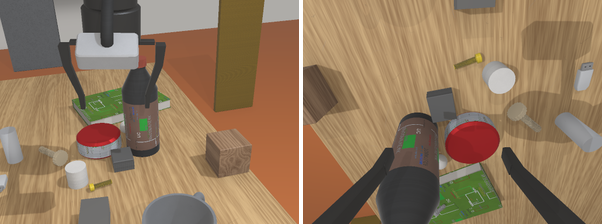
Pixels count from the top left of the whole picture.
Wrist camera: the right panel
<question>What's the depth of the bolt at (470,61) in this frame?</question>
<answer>22.1 cm.</answer>
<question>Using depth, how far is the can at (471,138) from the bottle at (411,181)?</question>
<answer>12.0 cm.</answer>
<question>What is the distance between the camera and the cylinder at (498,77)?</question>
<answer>21.1 cm.</answer>
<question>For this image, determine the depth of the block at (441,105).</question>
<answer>23.6 cm.</answer>
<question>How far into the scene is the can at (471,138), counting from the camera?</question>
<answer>25.3 cm.</answer>
